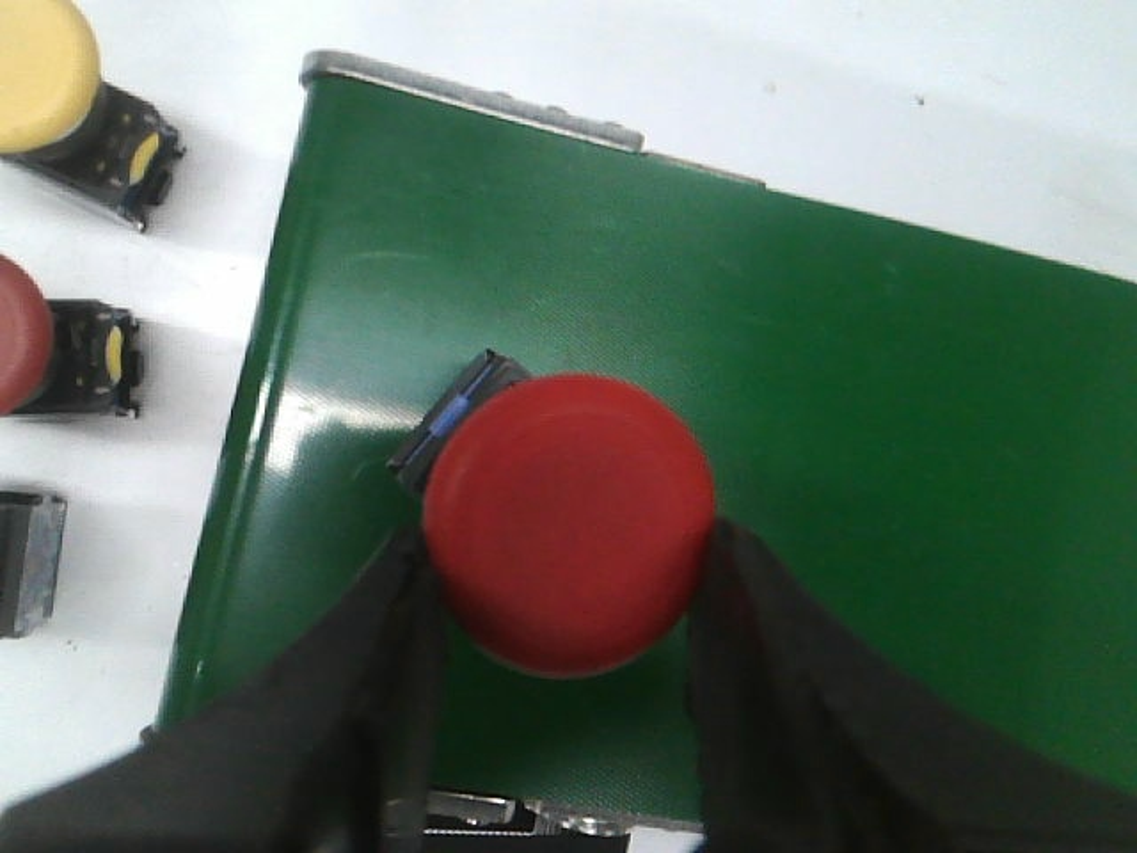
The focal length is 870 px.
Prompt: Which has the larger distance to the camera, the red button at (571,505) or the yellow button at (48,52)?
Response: The yellow button.

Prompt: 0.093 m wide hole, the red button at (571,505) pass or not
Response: Yep.

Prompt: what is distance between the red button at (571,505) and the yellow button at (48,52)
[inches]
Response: ~6.1 in.

